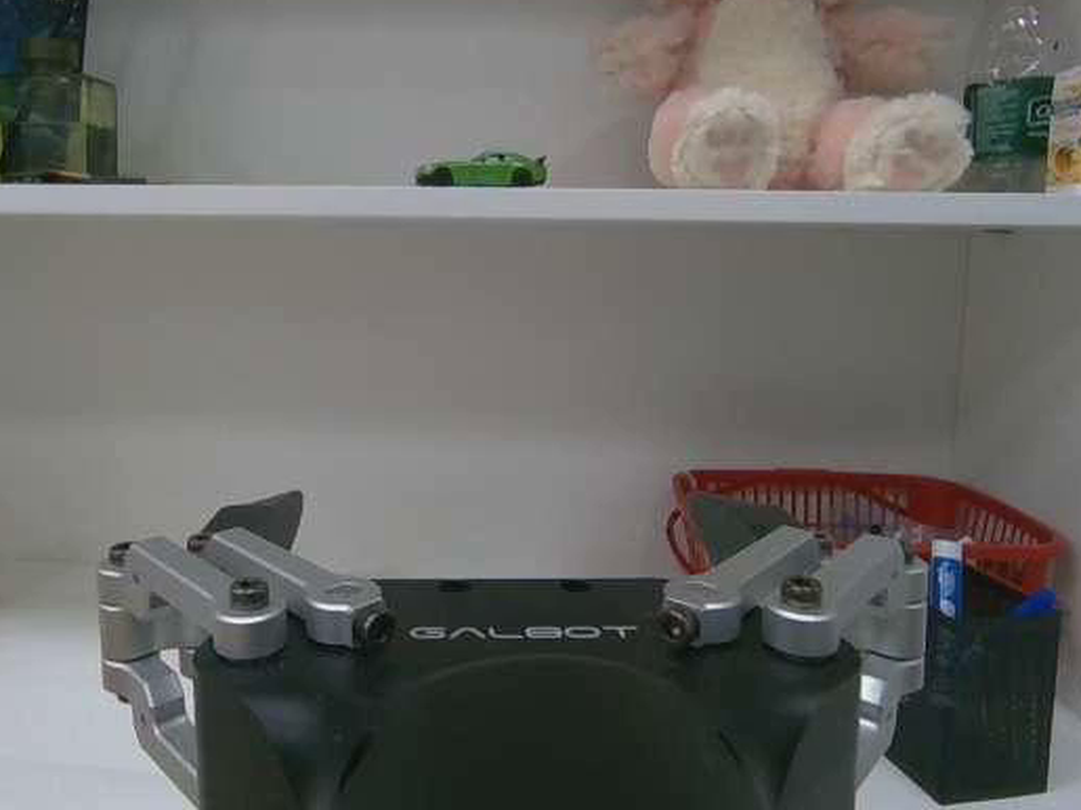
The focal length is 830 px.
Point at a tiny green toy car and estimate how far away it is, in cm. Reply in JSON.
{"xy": [490, 168], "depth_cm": 50.7}
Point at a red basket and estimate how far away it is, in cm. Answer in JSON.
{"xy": [840, 504], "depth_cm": 71.6}
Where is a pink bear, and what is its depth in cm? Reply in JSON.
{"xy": [767, 66], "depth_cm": 56.1}
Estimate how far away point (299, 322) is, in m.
0.750
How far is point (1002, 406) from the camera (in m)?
0.652
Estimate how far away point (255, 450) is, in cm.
76.5
